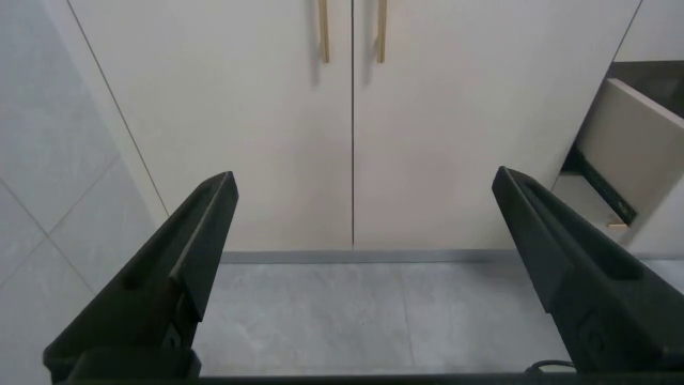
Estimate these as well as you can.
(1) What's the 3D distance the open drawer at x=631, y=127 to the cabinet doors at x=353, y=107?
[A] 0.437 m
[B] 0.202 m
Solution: A
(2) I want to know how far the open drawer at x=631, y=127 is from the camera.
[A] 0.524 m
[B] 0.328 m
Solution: A
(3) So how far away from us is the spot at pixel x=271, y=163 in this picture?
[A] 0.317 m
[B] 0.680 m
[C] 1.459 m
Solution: B
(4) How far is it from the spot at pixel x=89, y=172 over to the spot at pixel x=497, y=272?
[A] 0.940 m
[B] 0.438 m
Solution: A
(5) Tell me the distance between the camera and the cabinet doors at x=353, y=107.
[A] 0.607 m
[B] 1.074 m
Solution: A
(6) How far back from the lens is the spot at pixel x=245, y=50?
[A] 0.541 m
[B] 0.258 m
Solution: A
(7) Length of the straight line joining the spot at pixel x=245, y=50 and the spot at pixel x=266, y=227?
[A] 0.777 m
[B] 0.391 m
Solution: B
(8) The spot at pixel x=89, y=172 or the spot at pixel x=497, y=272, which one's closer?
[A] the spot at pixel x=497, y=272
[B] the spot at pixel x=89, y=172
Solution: B
